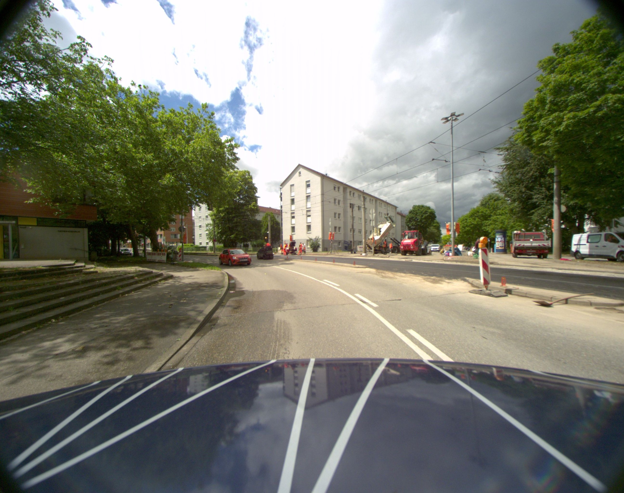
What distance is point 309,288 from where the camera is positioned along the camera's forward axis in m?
8.39

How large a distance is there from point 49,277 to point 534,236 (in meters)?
31.6

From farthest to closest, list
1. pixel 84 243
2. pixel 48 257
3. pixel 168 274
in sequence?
pixel 84 243 > pixel 48 257 > pixel 168 274

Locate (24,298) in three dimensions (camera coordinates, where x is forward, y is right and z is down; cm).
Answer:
(502, -661, 113)

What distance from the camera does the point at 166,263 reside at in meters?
22.0

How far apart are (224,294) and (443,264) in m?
13.3

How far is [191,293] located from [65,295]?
299 cm

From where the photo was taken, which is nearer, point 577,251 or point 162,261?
point 577,251

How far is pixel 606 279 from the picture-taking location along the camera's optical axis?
7.84 metres

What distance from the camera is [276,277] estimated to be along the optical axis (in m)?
11.9

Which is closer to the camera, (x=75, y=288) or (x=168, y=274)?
(x=75, y=288)

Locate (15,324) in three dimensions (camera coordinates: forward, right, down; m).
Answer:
(4.03, -5.49, 1.40)

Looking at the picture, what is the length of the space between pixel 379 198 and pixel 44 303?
204ft

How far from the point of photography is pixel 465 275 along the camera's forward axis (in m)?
9.92

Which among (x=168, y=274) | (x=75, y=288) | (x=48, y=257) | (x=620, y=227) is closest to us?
(x=75, y=288)

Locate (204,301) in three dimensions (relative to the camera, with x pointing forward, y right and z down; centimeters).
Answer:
(658, -327, 158)

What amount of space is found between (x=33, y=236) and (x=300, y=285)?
2316 centimetres

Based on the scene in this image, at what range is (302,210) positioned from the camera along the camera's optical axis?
138 ft

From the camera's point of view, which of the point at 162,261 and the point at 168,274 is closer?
the point at 168,274

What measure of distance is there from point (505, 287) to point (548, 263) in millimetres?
10325

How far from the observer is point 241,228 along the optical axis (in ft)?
159

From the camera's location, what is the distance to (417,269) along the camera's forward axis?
1247cm

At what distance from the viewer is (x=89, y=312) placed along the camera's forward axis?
5.30 metres
